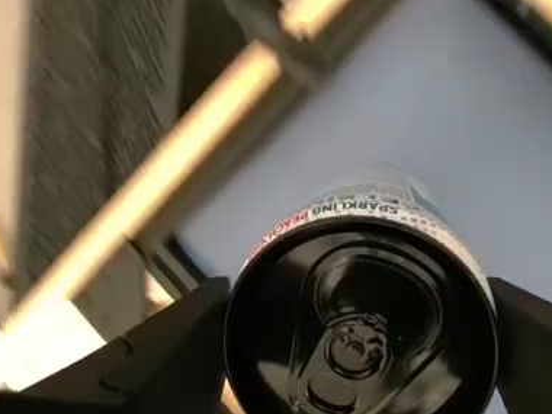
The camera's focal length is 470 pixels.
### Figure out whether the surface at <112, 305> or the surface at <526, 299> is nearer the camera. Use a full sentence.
Of the surface at <526, 299> and the surface at <112, 305>, the shallower in depth is the surface at <526, 299>.

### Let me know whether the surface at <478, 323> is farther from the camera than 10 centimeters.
no

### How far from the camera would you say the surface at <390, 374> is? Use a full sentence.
Seen from the camera, the surface at <390, 374> lies at a depth of 8.8 centimeters.

